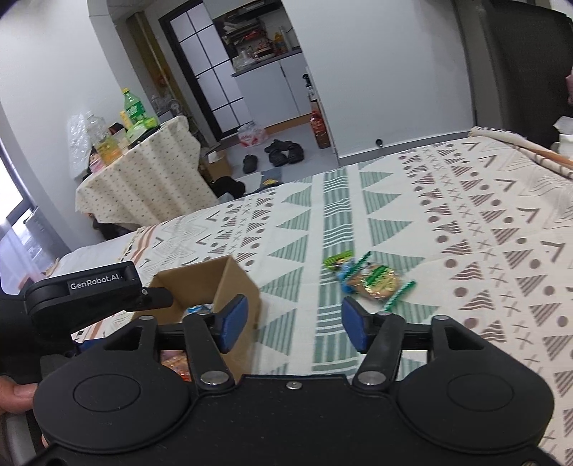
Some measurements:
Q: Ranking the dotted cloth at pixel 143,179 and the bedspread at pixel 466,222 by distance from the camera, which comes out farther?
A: The dotted cloth.
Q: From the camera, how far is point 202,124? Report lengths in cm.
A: 308.8 centimeters.
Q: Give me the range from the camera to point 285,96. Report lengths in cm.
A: 239.2 centimeters.
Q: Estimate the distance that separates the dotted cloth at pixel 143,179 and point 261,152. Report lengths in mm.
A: 1559 millimeters.
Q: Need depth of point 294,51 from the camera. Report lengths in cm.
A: 213.0 centimeters.
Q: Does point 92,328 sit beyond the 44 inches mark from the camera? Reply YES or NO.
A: NO.
